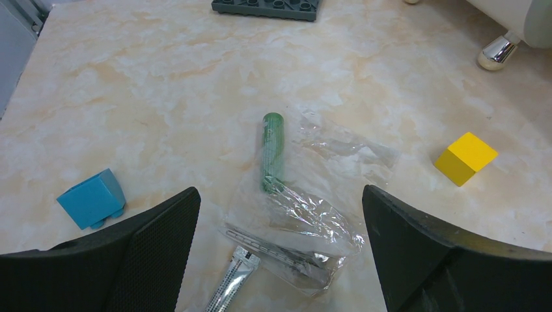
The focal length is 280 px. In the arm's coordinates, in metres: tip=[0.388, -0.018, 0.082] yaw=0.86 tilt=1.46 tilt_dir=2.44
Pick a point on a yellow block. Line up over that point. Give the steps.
Yellow block: pixel (466, 156)
Going straight down, the gripper lands at: (288, 232)
Gap right in the picture ≈ 0.129 m
Gap up in the picture ≈ 0.042 m
Picture right, in the arm's axes = (cos(yaw), sin(yaw)) = (cos(0.86), sin(0.86)) = (0.652, 0.758)
Picture up, in the arm's axes = (-sin(yaw), cos(yaw)) = (-0.758, 0.652)
Move = gap right * picture right + gap up * picture up = 0.129 * (0.652, 0.758) + 0.042 * (-0.758, 0.652) = (0.052, 0.125) m
Target = tip + move = (0.388, -0.018) + (0.052, 0.125) = (0.440, 0.107) m
Length of the move = sqrt(0.052^2 + 0.125^2) = 0.135 m
Already lined up (within 0.02 m)? 0.135 >= 0.02, so no
